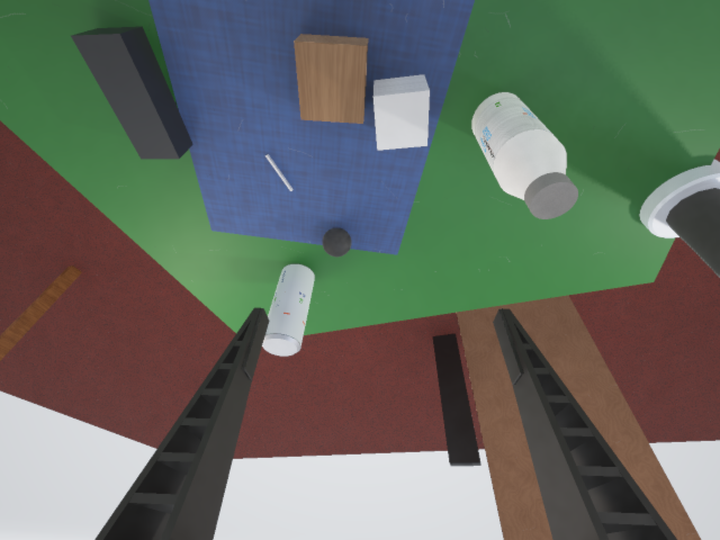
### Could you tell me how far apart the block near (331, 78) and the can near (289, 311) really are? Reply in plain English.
Looks like 276 mm.

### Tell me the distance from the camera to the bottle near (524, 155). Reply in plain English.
That's 228 mm.

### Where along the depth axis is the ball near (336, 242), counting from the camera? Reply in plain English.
Estimated at 401 mm.

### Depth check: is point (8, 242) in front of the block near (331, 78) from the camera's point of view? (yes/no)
No

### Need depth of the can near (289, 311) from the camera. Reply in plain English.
Looks like 417 mm.

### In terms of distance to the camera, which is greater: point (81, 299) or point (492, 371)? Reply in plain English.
point (81, 299)

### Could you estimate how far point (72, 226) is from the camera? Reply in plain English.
Somewhere near 1518 mm.

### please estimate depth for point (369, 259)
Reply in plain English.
The depth is 470 mm.

